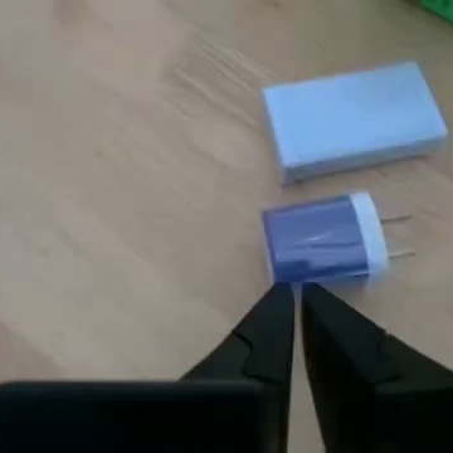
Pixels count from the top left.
### what's the forward distance to the white block from the fingertips along the approach axis
(Unit: m)
0.055 m

### Robot, how far forward along the gripper's axis is the small blue plug adapter from your fingertips in m?
0.016 m

### I need to center on the white block. Shift left or right?
right

### How should I move — left/right, up/down — so the gripper aims at the small blue plug adapter in m?
0.010 m to the right, 0.010 m up

